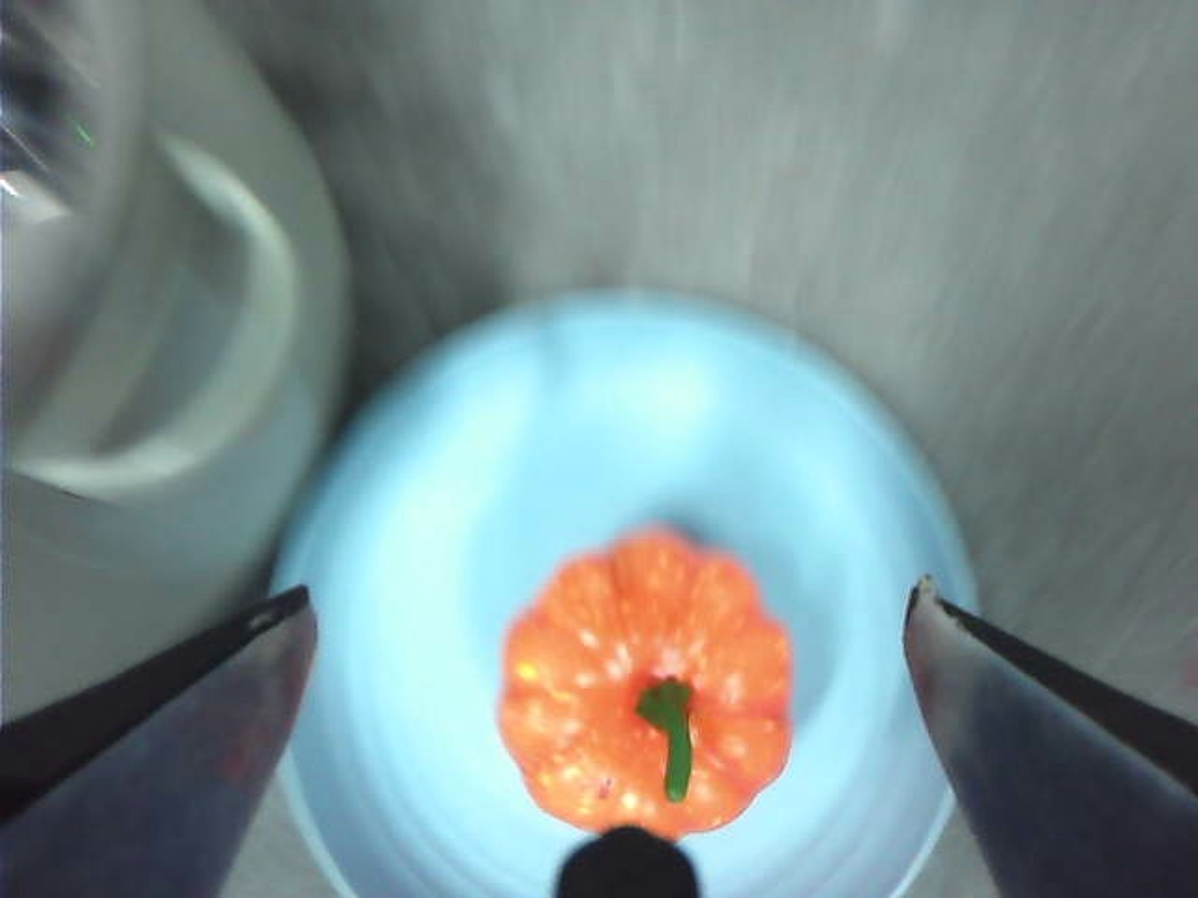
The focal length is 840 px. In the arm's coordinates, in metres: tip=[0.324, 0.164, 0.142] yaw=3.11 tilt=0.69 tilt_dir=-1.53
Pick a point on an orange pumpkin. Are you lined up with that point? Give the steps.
Orange pumpkin: at (646, 665)
Spot straight below the gripper: (628, 650)
Gap right in the picture ≈ 0.005 m
Gap up in the picture ≈ -0.004 m
Picture right, in the arm's axes = (cos(yaw), sin(yaw)) = (cos(3.11), sin(3.11)) = (-1.000, 0.032)
Picture up, in the arm's axes = (-sin(yaw), cos(yaw)) = (-0.032, -1.000)
Move = gap right × picture right + gap up × picture up = 0.005 × (-1.000, 0.032) + (-0.004) × (-0.032, -1.000) = (-0.005, 0.004) m
Target = tip + move = (0.324, 0.164) + (-0.005, 0.004) = (0.319, 0.168) m
Length of the move = √((-0.005)² + 0.004²) = 0.006 m
Lined up (within 0.02 m)? 0.006 < 0.02, so yes
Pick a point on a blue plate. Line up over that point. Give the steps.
Blue plate: at (581, 420)
Spot straight below the gripper: (628, 650)
Gap right in the picture ≈ -0.017 m
Gap up in the picture ≈ 0.078 m
Picture right, in the arm's axes = (cos(yaw), sin(yaw)) = (cos(3.11), sin(3.11)) = (-1.000, 0.032)
Picture up, in the arm's axes = (-sin(yaw), cos(yaw)) = (-0.032, -1.000)
Move = gap right × picture right + gap up × picture up = -0.017 × (-1.000, 0.032) + 0.078 × (-0.032, -1.000) = (0.015, -0.079) m
Target = tip + move = (0.324, 0.164) + (0.015, -0.079) = (0.339, 0.085) m
Length of the move = √(0.015² + (-0.079)²) = 0.080 m
Lined up before moving (within 0.02 m)? 0.080 ≥ 0.02, so no
